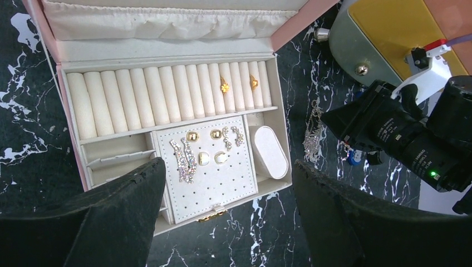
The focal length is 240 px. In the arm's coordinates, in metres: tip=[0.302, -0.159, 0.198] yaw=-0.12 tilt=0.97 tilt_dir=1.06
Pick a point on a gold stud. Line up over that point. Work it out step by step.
Gold stud: at (192, 134)
Spot straight below the gripper: (177, 152)
Error right in the picture: about 0.016 m
Error up in the picture: about 0.018 m
Picture right, in the arm's axes = (cos(yaw), sin(yaw)) = (cos(-0.12), sin(-0.12)) = (0.993, -0.120)
Picture up, in the arm's axes = (-sin(yaw), cos(yaw)) = (0.120, 0.993)
Move = error right * picture right + error up * picture up = 0.016 * (0.993, -0.120) + 0.018 * (0.120, 0.993) = (0.018, 0.016) m
Goal = tip + move = (0.302, -0.159) + (0.018, 0.016) = (0.320, -0.143) m
Length of the move = sqrt(0.018^2 + 0.016^2) = 0.024 m
Lined up before moving (within 0.02 m)? 0.024 >= 0.02, so no
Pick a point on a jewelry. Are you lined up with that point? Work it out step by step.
Jewelry: at (240, 139)
Spot straight below the gripper: (177, 152)
Error right in the picture: about 0.074 m
Error up in the picture: about 0.012 m
Picture right, in the arm's axes = (cos(yaw), sin(yaw)) = (cos(-0.12), sin(-0.12)) = (0.993, -0.120)
Picture up, in the arm's axes = (-sin(yaw), cos(yaw)) = (0.120, 0.993)
Move = error right * picture right + error up * picture up = 0.074 * (0.993, -0.120) + 0.012 * (0.120, 0.993) = (0.075, 0.003) m
Goal = tip + move = (0.302, -0.159) + (0.075, 0.003) = (0.377, -0.156) m
Length of the move = sqrt(0.075^2 + 0.003^2) = 0.075 m
Lined up (within 0.02 m)? 0.075 >= 0.02, so no
